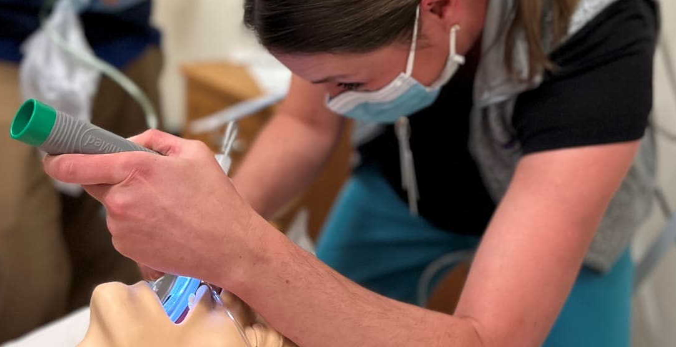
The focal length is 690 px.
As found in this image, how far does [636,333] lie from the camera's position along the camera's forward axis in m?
1.48

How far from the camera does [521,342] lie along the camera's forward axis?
66 centimetres

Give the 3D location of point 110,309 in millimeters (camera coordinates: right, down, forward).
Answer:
(-163, 98, 502)

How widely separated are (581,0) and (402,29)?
224mm

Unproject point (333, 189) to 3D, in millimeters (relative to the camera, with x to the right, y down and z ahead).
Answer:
(-10, 41, 1775)

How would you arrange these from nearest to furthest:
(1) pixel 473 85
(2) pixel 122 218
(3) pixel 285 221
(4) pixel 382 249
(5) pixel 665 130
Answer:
(2) pixel 122 218 → (1) pixel 473 85 → (4) pixel 382 249 → (5) pixel 665 130 → (3) pixel 285 221

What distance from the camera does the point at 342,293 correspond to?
58 cm

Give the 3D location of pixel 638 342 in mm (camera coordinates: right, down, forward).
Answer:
(649, 365, 1477)

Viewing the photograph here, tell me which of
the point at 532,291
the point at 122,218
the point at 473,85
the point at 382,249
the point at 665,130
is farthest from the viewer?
the point at 665,130

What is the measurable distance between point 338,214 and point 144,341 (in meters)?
0.67

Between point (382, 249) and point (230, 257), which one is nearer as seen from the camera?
point (230, 257)

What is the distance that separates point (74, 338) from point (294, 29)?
527 millimetres

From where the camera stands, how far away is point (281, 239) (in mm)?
553

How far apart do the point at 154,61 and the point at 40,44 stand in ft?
0.86

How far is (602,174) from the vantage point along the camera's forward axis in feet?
2.26

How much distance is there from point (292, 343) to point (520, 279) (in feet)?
0.76

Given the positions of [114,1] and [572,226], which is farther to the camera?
[114,1]

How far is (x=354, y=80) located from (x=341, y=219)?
47 cm

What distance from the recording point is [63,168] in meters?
0.48

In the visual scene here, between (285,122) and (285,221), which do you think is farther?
(285,221)

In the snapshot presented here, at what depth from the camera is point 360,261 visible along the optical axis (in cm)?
112

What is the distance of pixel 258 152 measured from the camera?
0.95 m

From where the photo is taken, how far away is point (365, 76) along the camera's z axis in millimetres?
700
